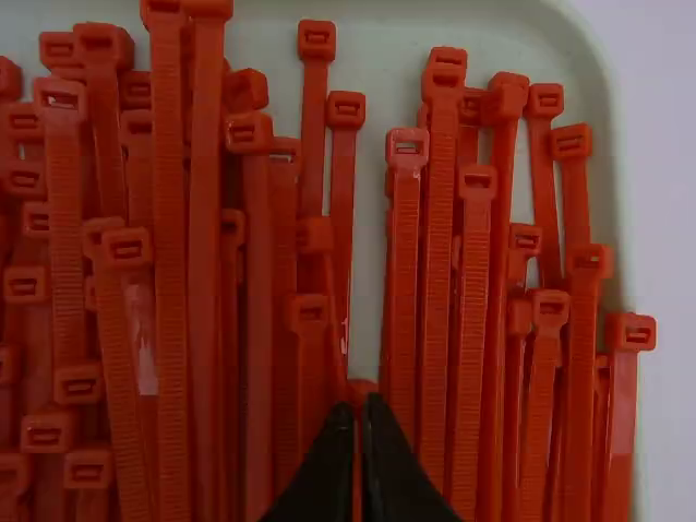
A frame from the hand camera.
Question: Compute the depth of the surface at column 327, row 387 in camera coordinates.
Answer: about 9.6 centimeters

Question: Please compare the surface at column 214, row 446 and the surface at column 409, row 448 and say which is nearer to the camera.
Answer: the surface at column 409, row 448

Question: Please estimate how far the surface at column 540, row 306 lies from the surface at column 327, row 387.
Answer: about 5.4 centimeters

